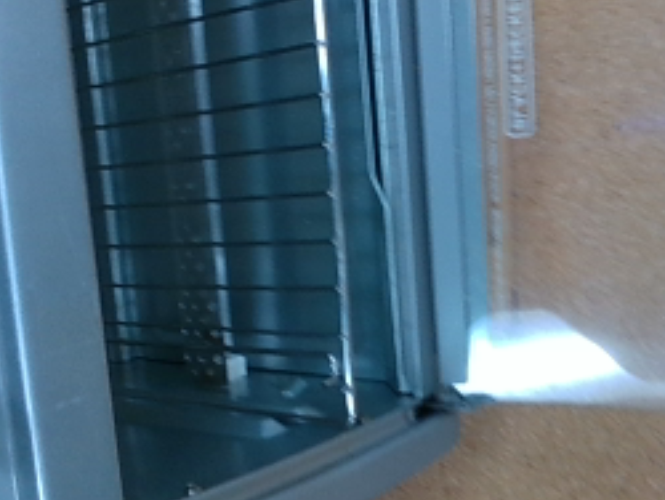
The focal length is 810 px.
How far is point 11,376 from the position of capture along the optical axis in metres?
0.23

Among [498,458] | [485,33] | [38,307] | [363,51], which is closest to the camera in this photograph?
[38,307]

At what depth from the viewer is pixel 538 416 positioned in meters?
0.40

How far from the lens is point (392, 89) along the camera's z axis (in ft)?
1.06

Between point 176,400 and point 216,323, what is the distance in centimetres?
5.1

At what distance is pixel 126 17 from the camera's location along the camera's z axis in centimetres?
40.6

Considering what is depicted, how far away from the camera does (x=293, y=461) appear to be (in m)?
0.29

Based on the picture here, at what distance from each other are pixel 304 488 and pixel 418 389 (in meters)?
0.08

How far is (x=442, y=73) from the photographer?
334mm

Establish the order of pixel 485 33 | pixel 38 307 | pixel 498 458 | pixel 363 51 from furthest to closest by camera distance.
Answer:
pixel 498 458 > pixel 485 33 > pixel 363 51 > pixel 38 307

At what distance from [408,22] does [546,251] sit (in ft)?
0.43

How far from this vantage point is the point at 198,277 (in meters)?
0.40

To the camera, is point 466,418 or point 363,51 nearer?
point 363,51

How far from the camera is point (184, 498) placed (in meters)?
0.26

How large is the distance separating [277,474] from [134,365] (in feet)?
0.57

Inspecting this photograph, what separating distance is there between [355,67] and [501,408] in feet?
0.64

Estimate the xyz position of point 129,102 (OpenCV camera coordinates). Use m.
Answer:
(-0.103, -0.075, 0.416)

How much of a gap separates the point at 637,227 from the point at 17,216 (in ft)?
0.85

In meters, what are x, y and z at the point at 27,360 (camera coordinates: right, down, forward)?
(-0.085, 0.031, 0.230)

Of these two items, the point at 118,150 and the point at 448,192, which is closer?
the point at 448,192

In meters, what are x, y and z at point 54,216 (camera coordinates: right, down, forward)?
(-0.078, -0.009, 0.231)

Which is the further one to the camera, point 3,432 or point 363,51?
point 363,51

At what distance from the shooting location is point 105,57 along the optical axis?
0.42 metres
